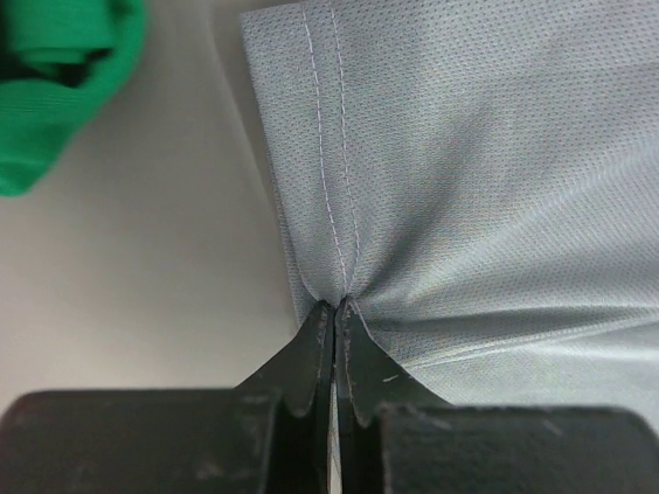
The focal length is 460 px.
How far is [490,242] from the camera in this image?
0.443 ft

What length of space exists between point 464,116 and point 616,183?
0.162 feet

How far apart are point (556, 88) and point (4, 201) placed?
154mm

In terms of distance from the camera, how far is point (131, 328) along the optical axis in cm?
15.2

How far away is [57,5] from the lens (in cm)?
8.2

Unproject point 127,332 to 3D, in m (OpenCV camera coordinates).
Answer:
(-0.068, 0.029, 0.152)

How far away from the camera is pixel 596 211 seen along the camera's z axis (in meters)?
0.132

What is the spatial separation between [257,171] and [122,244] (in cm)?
4.8

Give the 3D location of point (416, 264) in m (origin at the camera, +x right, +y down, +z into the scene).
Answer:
(0.026, 0.005, 0.137)

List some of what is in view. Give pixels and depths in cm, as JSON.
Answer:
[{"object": "bunched green cloth t-shirt", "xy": [34, 77], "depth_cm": 8.5}]

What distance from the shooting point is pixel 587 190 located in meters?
0.129

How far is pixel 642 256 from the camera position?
14.0cm

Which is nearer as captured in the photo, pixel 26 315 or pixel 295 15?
pixel 295 15

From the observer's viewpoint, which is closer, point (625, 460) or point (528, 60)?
point (625, 460)

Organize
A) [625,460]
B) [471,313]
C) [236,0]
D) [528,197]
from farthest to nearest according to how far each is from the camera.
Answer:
1. [471,313]
2. [528,197]
3. [236,0]
4. [625,460]

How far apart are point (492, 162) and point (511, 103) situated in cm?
1.6

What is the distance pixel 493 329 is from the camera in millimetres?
151

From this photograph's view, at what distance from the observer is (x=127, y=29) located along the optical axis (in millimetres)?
97
